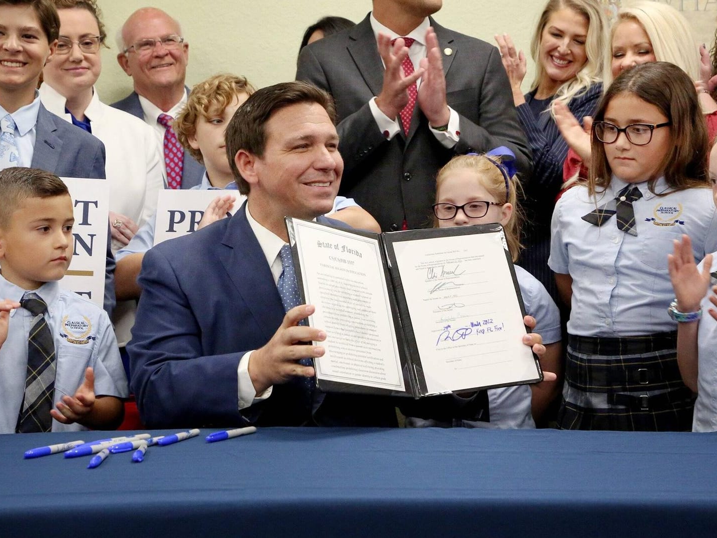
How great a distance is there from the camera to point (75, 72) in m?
3.93

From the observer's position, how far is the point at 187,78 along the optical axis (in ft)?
16.1

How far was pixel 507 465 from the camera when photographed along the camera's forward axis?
169 cm

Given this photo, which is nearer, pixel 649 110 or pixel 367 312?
pixel 367 312

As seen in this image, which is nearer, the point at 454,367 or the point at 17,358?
the point at 454,367

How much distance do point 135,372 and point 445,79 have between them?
171 centimetres

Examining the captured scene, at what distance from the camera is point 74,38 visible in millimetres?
3963

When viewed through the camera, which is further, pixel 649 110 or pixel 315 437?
pixel 649 110

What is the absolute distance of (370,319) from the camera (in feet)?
6.74

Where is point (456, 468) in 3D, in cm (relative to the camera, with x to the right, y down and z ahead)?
(18, 37, 167)

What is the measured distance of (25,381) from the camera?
2.46 m

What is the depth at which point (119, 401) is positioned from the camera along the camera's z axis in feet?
8.47

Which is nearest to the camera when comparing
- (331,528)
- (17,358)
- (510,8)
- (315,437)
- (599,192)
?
(331,528)

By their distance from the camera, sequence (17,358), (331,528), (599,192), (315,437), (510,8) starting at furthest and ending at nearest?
(510,8)
(599,192)
(17,358)
(315,437)
(331,528)

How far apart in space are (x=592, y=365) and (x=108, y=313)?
5.21ft

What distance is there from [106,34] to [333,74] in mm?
1691

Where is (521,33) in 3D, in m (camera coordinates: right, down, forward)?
(0.89, -1.28, 4.97)

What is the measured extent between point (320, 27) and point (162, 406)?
2.71 meters

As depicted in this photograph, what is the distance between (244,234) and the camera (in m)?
2.38

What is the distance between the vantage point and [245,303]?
2276 millimetres

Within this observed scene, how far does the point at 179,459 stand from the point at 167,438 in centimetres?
13

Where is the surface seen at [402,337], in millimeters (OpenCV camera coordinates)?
(102, 158, 2094)

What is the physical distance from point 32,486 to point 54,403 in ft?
3.07
